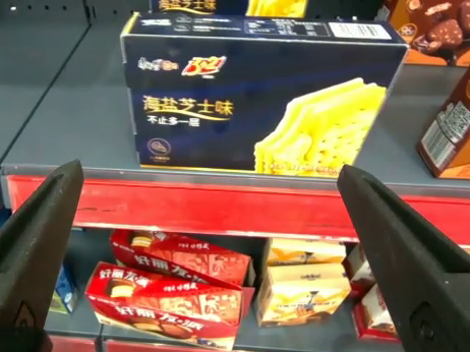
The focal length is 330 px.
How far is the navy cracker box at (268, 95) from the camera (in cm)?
19.9
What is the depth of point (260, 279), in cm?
53.6
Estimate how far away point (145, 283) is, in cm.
49.7
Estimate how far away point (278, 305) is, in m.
0.494
